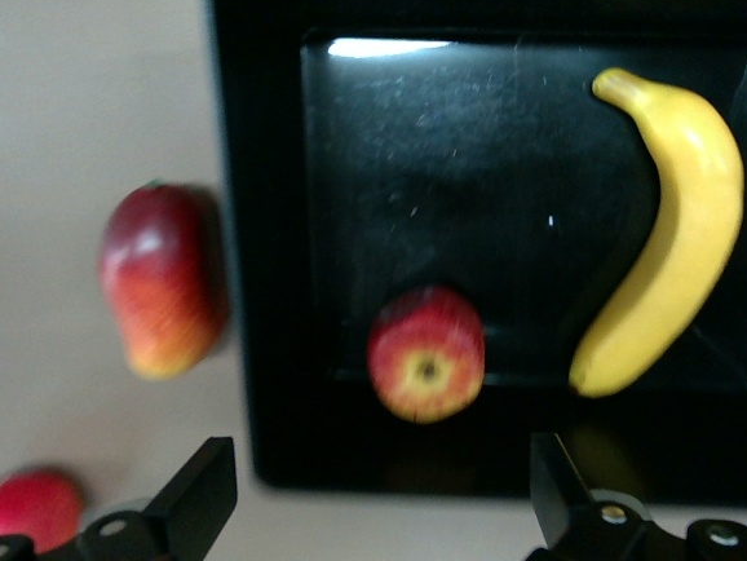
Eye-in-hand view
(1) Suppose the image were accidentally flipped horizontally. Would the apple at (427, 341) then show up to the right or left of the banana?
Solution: right
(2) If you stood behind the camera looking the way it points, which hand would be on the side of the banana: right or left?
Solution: right
